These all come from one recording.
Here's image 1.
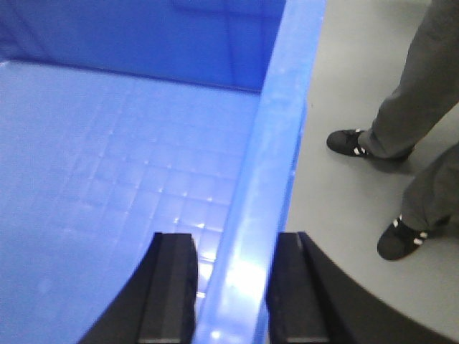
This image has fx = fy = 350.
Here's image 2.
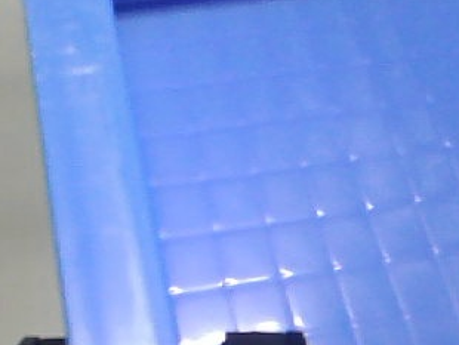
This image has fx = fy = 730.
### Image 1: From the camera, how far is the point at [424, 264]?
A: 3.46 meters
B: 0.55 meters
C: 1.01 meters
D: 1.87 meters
C

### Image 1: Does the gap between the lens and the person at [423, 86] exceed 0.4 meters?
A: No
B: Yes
B

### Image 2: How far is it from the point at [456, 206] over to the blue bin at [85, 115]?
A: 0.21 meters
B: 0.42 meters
A

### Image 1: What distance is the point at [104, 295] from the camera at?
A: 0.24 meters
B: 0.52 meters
A

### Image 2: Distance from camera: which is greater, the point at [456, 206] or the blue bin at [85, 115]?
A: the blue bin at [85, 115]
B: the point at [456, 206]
B

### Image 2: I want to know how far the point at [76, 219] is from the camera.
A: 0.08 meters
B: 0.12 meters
B

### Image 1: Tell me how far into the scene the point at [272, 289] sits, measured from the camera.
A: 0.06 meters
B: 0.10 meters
B

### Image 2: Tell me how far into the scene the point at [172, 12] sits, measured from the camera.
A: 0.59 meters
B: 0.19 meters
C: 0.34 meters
C

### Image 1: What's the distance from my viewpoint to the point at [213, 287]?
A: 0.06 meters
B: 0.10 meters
B

